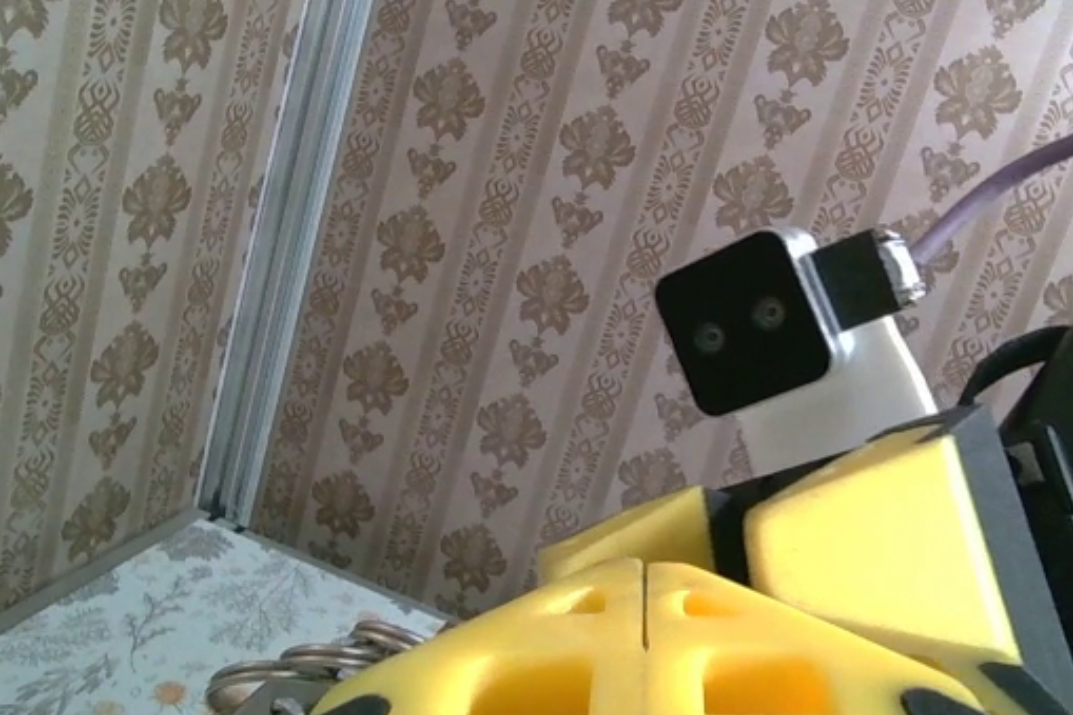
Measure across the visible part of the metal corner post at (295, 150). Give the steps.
Real size ≈ 5.6 cm
Endpoints: (271, 145), (334, 160)
Apparent size = sqrt((334 - 271)^2 + (160 - 145)^2) = 65 px
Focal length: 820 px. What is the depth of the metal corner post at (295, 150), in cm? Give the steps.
Distance = focal length * real size / apparent size = 820 * 5.6 / 65 = 70.6 cm
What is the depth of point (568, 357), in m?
0.741
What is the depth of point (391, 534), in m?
0.802
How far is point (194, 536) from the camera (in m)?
0.721
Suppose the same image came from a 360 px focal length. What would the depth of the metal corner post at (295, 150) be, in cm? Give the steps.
Distance = focal length * real size / apparent size = 360 * 5.6 / 65 = 31.0 cm
